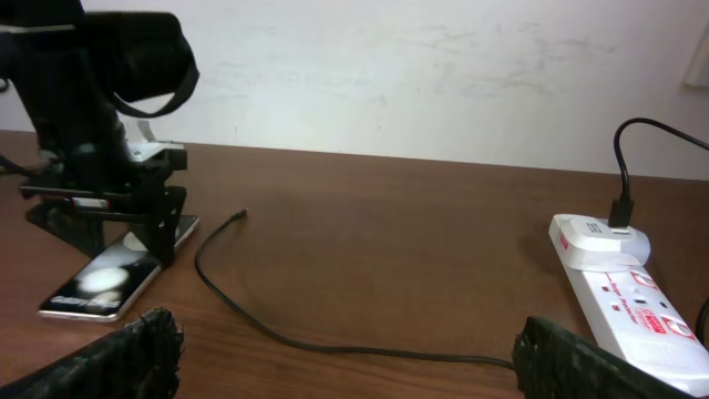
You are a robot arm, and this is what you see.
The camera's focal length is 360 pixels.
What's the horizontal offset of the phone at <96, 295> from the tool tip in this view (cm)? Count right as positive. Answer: -23.6
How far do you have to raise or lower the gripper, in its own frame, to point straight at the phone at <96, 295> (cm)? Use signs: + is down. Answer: 14.7
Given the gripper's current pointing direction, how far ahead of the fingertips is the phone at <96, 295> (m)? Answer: 0.188
